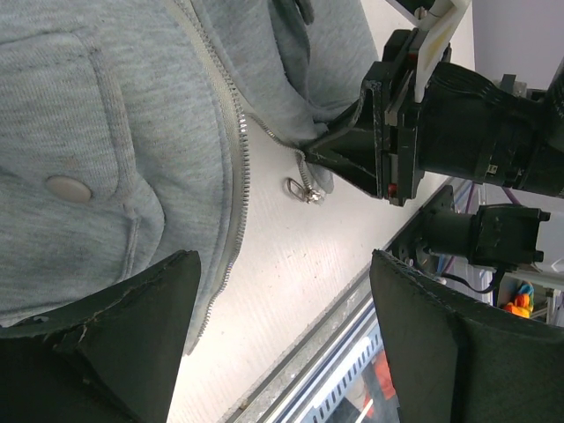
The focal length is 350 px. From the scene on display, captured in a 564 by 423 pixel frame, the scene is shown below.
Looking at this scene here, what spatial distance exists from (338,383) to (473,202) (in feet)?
1.498

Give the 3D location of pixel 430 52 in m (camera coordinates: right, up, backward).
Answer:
(0.075, 0.082, -0.173)

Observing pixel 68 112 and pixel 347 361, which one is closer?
pixel 68 112

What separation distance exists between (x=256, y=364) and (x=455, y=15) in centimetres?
27.2

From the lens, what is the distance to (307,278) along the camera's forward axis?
325 millimetres

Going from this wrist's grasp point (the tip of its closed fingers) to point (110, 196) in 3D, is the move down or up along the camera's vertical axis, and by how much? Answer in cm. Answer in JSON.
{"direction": "up", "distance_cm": 2.5}

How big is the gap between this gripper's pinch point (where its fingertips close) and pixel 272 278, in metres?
0.146

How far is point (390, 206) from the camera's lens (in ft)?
1.410

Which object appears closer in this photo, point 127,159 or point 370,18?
point 127,159

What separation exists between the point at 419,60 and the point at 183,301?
162mm

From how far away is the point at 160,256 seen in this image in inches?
7.80

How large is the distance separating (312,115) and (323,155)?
0.033 m

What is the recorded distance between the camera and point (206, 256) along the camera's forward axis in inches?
7.70

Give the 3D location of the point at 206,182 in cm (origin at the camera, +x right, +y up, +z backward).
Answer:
(-3.7, 1.6, -17.1)

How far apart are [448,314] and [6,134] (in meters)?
0.127

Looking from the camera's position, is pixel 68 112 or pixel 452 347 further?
pixel 68 112

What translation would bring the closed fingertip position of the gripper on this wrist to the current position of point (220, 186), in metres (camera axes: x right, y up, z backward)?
(-0.032, 0.033, -0.028)

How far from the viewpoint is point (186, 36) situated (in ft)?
0.463

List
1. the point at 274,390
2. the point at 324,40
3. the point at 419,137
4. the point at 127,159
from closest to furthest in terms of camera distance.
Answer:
the point at 127,159, the point at 419,137, the point at 324,40, the point at 274,390

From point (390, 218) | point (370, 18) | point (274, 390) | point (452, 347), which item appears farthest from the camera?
point (390, 218)

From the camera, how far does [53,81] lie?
0.315ft

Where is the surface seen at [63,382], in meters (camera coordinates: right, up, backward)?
(-0.039, -0.030, -0.061)

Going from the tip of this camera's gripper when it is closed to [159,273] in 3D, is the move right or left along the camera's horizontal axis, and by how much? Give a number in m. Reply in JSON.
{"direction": "left", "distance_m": 0.039}

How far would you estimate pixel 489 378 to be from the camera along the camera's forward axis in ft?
0.199

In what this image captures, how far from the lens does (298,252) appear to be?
1.022 feet

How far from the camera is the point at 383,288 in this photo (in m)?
0.126

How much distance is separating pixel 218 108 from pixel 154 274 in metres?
0.083
